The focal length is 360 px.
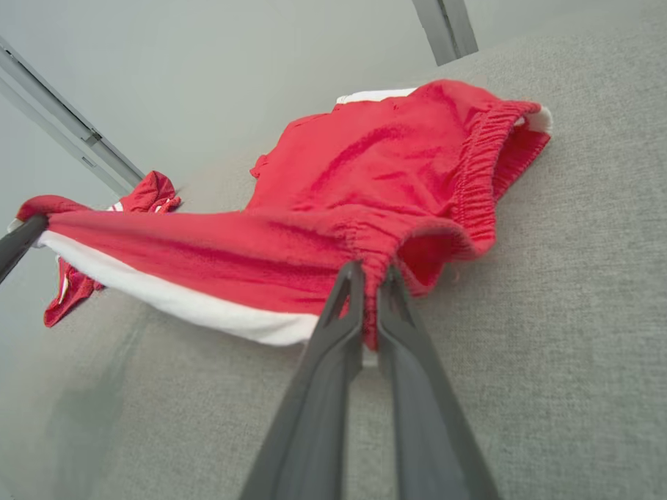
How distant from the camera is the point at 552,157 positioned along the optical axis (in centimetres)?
18.4

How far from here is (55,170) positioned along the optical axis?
1005 mm

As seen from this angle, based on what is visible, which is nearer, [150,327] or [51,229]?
[51,229]

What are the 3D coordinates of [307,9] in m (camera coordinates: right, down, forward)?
(-0.046, -0.435, 0.643)

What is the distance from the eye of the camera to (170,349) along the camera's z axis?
0.279 meters

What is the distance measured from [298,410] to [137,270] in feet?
0.631

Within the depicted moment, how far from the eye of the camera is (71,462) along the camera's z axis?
0.277 metres

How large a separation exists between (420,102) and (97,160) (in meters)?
1.123

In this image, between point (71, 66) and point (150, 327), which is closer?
point (150, 327)

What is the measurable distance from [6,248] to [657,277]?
1.239ft

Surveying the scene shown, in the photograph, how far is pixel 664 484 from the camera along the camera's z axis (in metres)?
0.094

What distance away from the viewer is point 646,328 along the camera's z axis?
0.117 m

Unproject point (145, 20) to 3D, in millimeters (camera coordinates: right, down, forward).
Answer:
(-392, -480, 759)

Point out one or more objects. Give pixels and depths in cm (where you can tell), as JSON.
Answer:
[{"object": "garment", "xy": [364, 171], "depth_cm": 22.7}, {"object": "waistband", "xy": [368, 256]}]

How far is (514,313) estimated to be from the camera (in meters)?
0.146

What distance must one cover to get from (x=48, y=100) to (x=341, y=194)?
114.9 centimetres

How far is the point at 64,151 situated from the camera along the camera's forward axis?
1019mm
